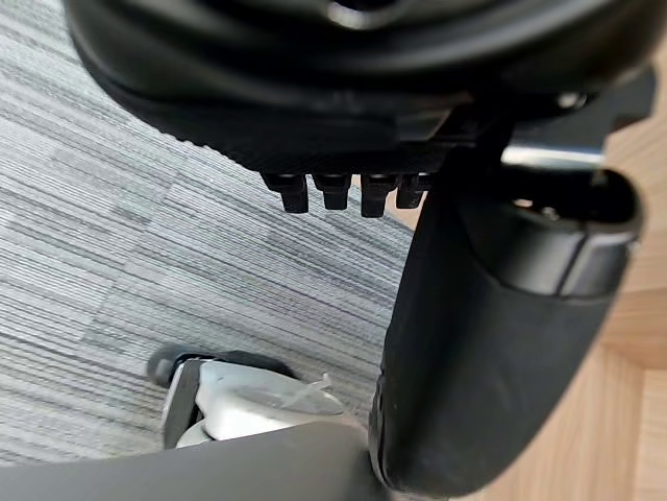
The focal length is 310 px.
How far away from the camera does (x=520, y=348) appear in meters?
0.048

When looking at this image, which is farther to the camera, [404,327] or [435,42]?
[404,327]

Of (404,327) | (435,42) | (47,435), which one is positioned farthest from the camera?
(47,435)

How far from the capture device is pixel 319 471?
0.091 meters

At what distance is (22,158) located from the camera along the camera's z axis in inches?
16.26

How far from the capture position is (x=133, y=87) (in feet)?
0.152

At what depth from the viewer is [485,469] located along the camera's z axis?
6.4cm

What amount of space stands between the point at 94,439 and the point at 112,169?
1.212 feet

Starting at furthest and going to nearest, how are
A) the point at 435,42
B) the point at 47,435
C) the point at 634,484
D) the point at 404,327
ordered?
the point at 634,484 > the point at 47,435 > the point at 404,327 > the point at 435,42

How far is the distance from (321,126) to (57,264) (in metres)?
0.527

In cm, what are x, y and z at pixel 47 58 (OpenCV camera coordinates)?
(-43.8, -30.0, 44.0)

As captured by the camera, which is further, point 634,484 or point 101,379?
point 634,484

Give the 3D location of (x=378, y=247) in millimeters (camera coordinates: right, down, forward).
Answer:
(58, -32, 573)

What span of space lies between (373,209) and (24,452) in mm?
544

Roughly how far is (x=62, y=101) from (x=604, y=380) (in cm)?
100.1

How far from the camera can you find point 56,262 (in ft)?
1.354

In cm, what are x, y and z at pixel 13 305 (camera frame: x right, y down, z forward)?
(-43.2, 5.2, 39.4)

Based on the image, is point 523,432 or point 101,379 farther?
point 101,379

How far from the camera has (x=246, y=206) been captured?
19.81 inches

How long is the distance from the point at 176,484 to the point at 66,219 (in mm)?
504

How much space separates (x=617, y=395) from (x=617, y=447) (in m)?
0.091

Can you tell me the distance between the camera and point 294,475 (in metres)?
0.087

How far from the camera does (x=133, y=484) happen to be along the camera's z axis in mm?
67
